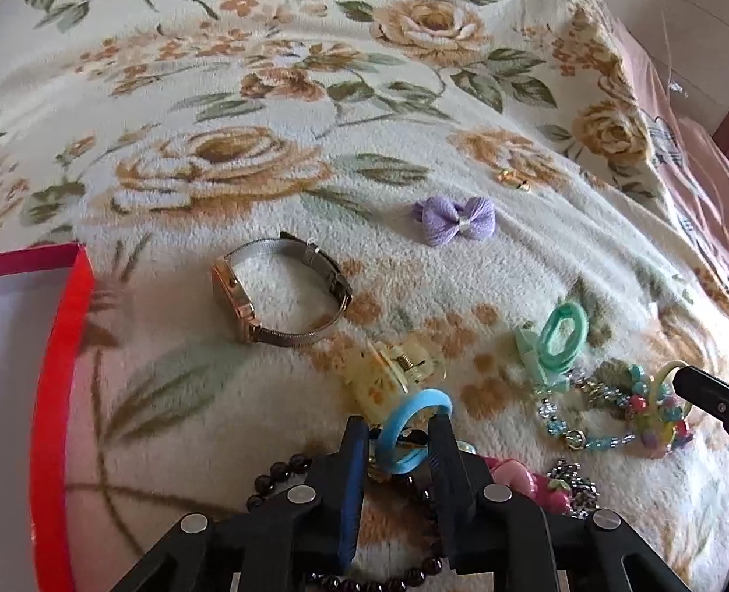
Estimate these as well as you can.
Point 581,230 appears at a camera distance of 28.0 centimeters.
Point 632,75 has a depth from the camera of 69.4 centimeters.
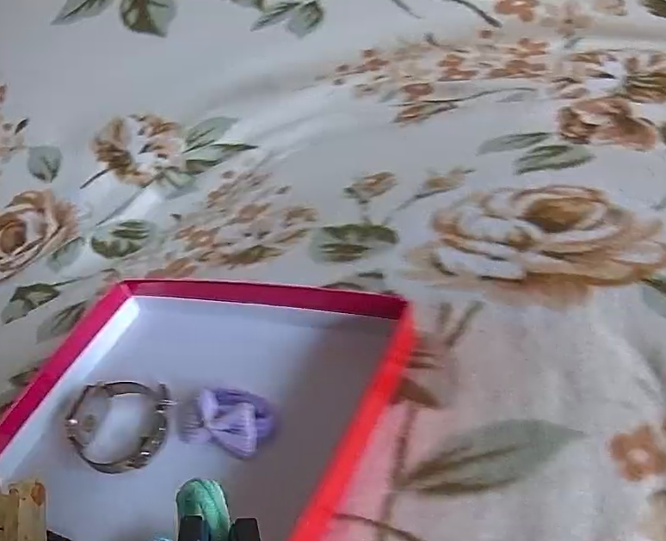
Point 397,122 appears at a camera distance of 44.3 centimeters.
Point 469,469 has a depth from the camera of 19.9 centimeters.
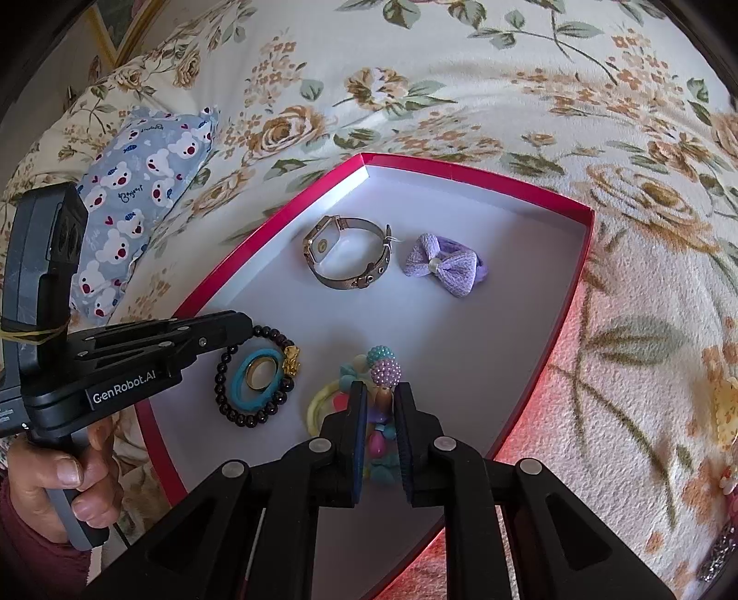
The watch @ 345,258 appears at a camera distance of 18.9 centimeters.
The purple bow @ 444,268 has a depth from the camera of 15.2 centimeters.
